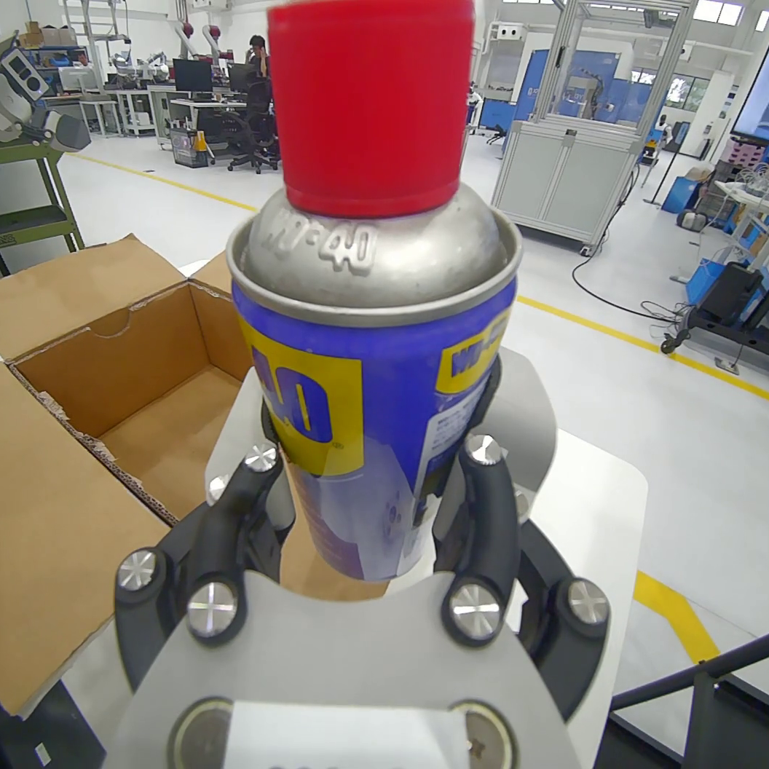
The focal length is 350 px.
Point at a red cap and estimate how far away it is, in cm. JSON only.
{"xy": [369, 81], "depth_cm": 4.9}
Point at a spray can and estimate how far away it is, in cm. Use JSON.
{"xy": [376, 273], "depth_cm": 6.2}
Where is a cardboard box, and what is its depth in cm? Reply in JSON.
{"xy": [59, 460], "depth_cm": 25.8}
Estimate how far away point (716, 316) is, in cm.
174.7
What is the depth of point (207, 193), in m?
3.036
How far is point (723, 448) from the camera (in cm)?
129.1
